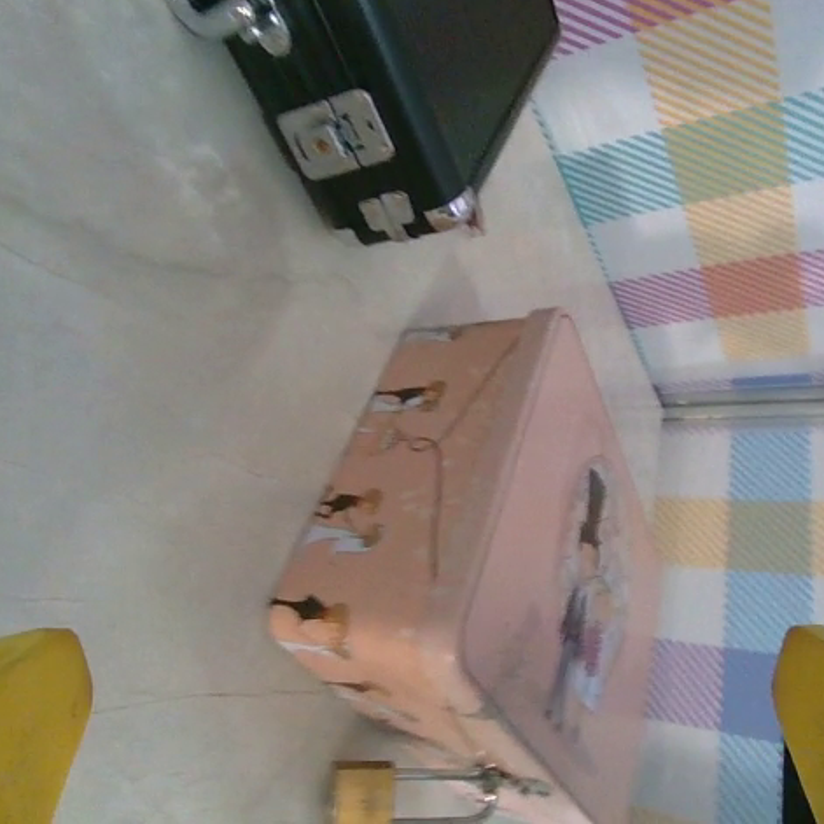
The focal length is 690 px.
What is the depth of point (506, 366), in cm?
30.3
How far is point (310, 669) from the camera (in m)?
0.28
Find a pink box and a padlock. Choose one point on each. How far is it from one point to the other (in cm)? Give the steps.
Pink box: pixel (487, 562), depth: about 24.1 cm
Padlock: pixel (364, 793), depth: about 28.5 cm
Gap in the image plane: about 11.7 cm
Depth gap = 28.5 - 24.1 = 4.4 cm
Total distance = sqrt(gap in the image plane^2 + depth gap^2) = sqrt(11.7^2 + 4.4^2) = 12.5 cm
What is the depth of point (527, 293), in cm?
50.4
